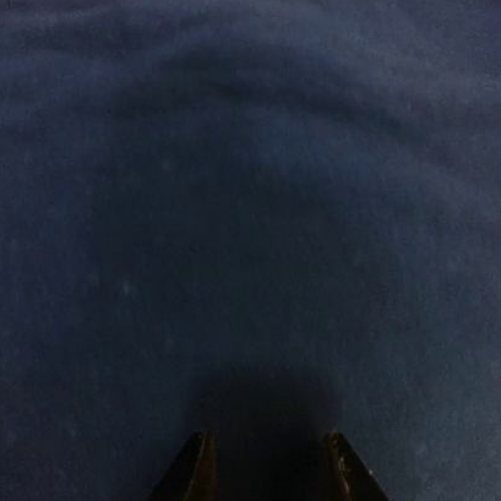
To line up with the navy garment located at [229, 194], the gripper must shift left.
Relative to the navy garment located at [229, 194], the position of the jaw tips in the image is lower.
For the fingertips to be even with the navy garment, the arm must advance 1.8 inches.
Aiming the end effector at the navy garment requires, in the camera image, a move up.
